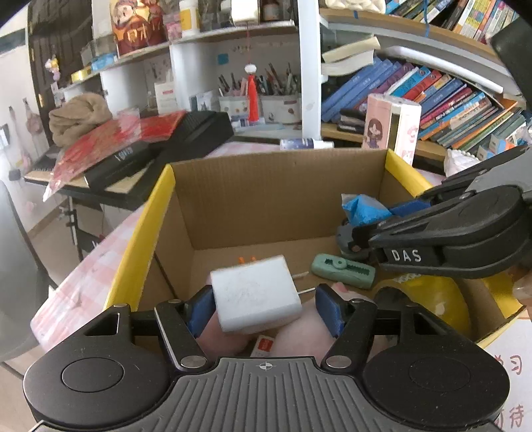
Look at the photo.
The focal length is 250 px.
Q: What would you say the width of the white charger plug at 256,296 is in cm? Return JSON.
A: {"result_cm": 5}
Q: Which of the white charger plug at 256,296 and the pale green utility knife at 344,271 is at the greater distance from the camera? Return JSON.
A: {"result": "pale green utility knife"}
